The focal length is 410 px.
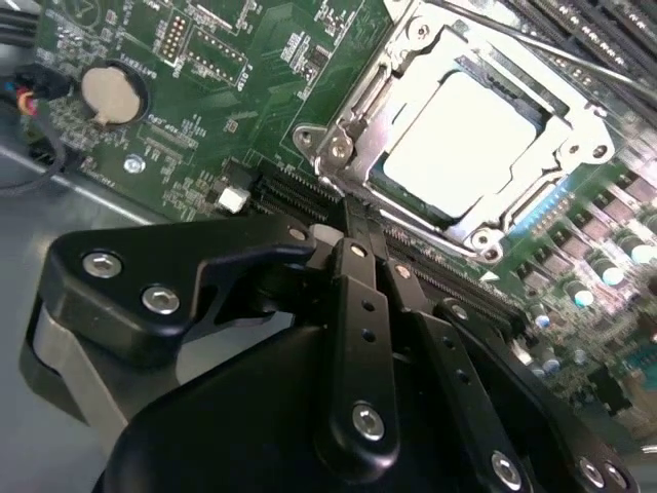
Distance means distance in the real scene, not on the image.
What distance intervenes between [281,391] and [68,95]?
0.142 metres

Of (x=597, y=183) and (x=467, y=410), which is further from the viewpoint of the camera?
(x=597, y=183)

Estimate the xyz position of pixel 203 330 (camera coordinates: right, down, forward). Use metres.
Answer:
(-0.028, 0.019, 0.092)

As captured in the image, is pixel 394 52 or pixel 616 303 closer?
pixel 394 52

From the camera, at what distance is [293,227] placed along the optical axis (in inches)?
4.44

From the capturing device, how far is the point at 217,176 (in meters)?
0.163

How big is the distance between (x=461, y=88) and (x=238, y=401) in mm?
117

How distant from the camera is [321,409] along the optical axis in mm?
65

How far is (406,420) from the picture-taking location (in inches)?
2.94

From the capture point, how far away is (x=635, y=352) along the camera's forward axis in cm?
20.2

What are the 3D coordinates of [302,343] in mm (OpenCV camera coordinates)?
(-5, 20, 82)

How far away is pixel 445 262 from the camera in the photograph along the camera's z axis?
17.9 centimetres

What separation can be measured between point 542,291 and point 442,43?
0.121m

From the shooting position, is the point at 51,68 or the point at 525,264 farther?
the point at 525,264

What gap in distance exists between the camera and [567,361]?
0.689 ft

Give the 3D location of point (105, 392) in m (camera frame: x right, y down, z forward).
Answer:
(-0.034, 0.023, 0.063)

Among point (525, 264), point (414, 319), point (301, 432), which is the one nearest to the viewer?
point (301, 432)

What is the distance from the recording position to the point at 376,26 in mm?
131

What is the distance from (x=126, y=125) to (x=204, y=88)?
0.111 ft

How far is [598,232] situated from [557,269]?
0.070ft

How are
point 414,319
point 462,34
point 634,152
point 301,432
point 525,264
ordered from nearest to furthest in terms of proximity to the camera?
point 301,432 < point 414,319 < point 462,34 < point 634,152 < point 525,264

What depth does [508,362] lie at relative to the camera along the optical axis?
0.334ft

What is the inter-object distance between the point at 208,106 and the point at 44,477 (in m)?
0.243
